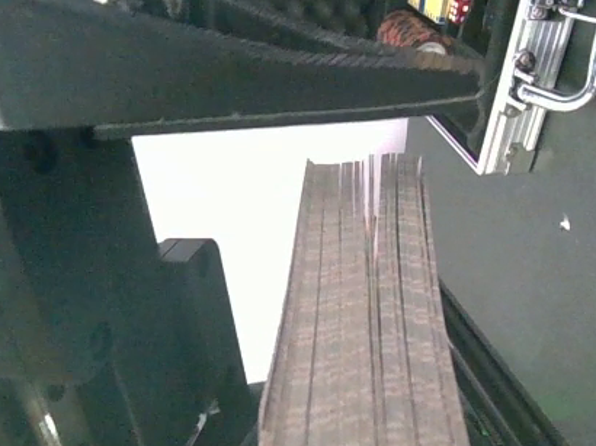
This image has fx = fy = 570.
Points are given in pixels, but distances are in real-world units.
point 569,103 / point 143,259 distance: 0.23 m
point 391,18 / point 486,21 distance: 0.10 m
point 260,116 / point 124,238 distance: 0.04 m
